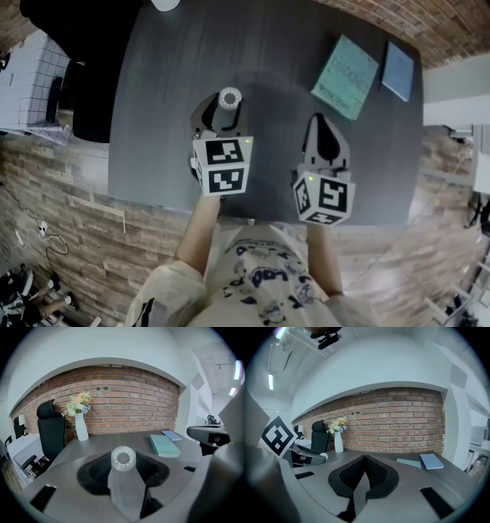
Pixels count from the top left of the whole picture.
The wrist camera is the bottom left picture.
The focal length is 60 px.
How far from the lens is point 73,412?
337mm

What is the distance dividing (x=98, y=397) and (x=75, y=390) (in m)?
0.247

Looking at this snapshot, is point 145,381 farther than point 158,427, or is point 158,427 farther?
point 158,427

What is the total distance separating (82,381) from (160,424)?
103.5 cm

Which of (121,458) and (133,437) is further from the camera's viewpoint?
(133,437)

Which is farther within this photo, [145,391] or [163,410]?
[163,410]

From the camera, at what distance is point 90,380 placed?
1.386 feet

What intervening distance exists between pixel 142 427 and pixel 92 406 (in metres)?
0.584

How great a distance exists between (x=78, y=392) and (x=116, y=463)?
2.147 feet

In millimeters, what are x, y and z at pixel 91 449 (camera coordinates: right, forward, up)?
(-216, 355, -174)

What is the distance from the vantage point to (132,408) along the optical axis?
576 mm

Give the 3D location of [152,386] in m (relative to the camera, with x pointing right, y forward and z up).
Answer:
(0.338, 0.546, 0.430)

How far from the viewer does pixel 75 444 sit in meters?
0.379

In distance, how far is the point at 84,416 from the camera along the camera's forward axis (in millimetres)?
512

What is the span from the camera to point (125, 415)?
0.584 m

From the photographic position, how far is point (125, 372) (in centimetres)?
45.6

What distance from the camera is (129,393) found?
1.732 feet
